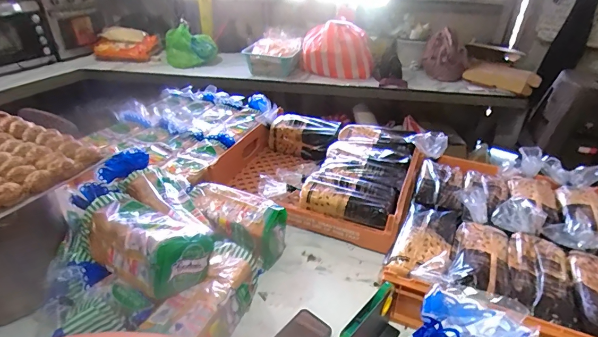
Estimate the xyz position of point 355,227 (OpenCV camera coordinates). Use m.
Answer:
(0.143, 0.152, 0.918)

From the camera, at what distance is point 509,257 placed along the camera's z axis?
75.2 centimetres

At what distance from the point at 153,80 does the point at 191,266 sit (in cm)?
191.7

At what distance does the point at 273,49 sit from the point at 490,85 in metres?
1.318

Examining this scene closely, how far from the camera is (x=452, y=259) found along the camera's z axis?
742 millimetres

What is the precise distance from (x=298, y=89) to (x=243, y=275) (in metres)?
1.690

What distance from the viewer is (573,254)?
766 mm

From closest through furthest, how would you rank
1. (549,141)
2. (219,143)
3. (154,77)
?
(219,143) < (549,141) < (154,77)

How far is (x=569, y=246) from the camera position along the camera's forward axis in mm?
763

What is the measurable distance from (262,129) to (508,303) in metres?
0.846

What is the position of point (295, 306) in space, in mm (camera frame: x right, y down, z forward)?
(-9, 299, 777)

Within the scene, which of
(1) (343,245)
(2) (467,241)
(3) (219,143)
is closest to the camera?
(2) (467,241)

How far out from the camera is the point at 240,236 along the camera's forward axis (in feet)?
2.827

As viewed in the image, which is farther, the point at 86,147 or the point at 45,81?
the point at 45,81

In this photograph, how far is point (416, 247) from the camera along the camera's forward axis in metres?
0.742

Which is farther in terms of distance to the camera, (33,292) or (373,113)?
(373,113)

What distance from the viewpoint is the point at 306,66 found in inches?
87.35

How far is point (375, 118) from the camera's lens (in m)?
2.427

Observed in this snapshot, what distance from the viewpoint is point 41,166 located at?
25.39 inches

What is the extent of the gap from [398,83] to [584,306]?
1915 mm

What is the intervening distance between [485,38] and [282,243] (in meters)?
2.264

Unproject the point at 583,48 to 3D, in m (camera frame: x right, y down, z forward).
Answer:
(1.779, -0.751, 2.240)

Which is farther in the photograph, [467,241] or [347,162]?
[347,162]
